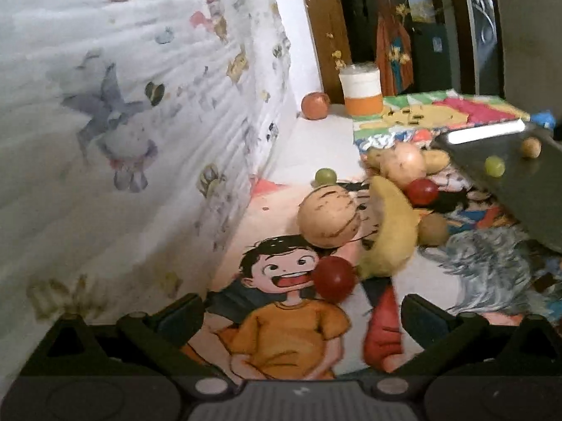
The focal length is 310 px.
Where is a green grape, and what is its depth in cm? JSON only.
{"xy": [495, 166], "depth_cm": 30.7}
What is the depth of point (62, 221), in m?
0.095
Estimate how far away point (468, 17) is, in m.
1.769
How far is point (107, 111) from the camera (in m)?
0.118
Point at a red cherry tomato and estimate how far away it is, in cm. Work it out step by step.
Position in the image: (335, 279)
Opposite edges: (322, 297), (345, 259)
Size in pixels = √((345 - 322)² + (297 - 259)²) = 44 px
Actual size ≈ 3.1 cm
Distance = focal length × actual size / size in pixels = 310 × 3.1 / 44 = 21.8 cm
